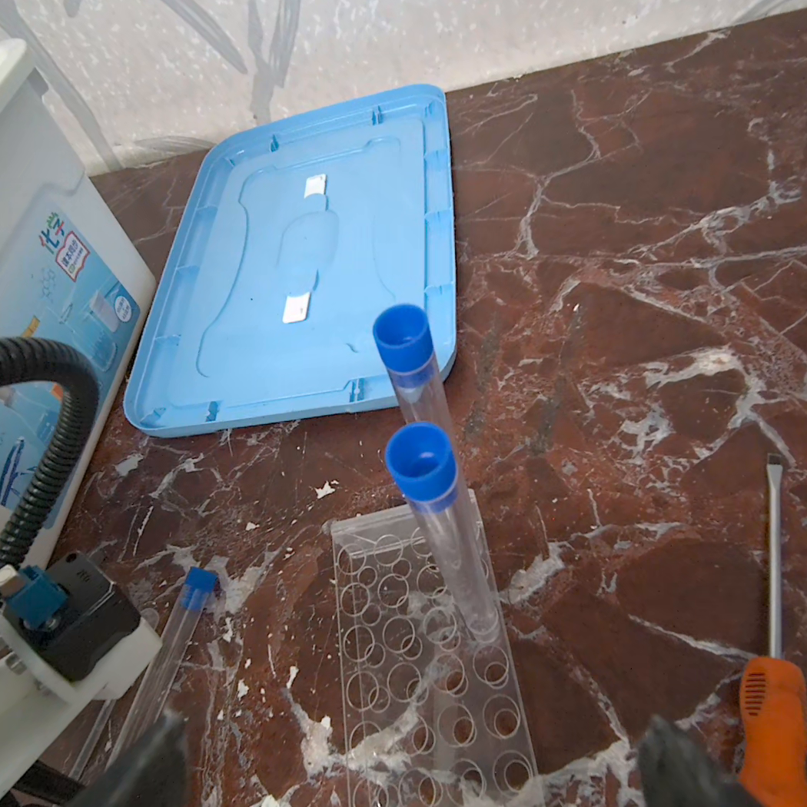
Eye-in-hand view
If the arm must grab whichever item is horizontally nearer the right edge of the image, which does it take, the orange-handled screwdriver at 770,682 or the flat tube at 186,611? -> The orange-handled screwdriver.
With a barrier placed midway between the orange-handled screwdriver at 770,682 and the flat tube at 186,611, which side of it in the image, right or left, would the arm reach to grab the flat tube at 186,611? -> Left.
